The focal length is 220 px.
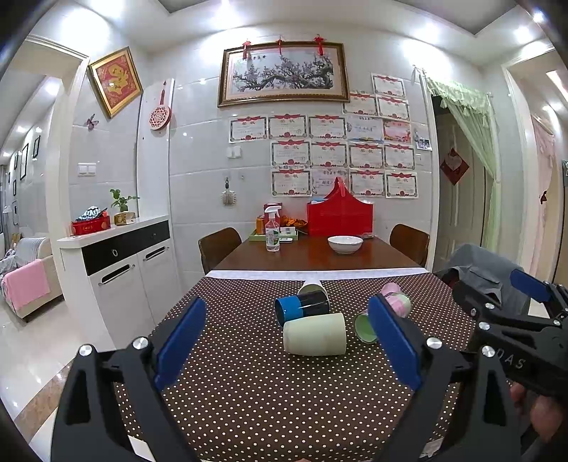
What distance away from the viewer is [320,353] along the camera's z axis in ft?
1.10

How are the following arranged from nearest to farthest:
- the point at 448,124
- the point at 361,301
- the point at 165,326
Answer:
the point at 165,326
the point at 361,301
the point at 448,124

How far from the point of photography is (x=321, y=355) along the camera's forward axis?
1.112 feet

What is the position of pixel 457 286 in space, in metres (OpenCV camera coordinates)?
(0.132, 0.037, 0.127)

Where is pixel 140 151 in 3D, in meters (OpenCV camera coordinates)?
(-1.234, -0.731, 1.459)

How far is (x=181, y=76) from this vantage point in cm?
132.8

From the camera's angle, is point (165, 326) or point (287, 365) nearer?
point (165, 326)

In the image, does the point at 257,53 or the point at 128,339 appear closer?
the point at 128,339

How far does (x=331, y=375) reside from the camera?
1.005 feet

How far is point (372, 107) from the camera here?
1328 millimetres

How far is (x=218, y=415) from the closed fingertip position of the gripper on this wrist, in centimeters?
25.2

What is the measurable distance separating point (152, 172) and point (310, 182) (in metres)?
1.27

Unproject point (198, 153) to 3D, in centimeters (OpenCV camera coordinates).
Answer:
(-66.2, -63.7, 148.0)

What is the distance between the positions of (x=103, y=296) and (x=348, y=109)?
1960mm

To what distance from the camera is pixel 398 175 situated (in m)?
1.43

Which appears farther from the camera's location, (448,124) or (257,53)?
(448,124)

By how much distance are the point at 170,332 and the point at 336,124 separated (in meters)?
1.61

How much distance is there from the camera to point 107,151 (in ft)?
3.71

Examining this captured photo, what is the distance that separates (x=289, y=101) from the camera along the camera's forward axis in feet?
4.47

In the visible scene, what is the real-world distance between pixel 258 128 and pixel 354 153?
27.80 inches

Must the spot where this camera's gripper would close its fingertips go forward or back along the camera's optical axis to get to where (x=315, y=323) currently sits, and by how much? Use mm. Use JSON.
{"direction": "forward", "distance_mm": 220}

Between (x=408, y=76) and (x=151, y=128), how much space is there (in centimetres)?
218.6

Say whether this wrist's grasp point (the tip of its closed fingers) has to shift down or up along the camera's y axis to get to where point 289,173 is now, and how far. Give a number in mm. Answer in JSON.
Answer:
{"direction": "up", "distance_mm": 481}

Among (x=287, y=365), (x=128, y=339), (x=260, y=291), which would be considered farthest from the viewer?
(x=128, y=339)

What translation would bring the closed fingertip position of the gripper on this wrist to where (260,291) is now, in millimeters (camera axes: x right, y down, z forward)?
(-74, 123, 503)

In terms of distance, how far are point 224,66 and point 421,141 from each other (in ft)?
5.45

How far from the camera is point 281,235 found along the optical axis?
133.5 centimetres
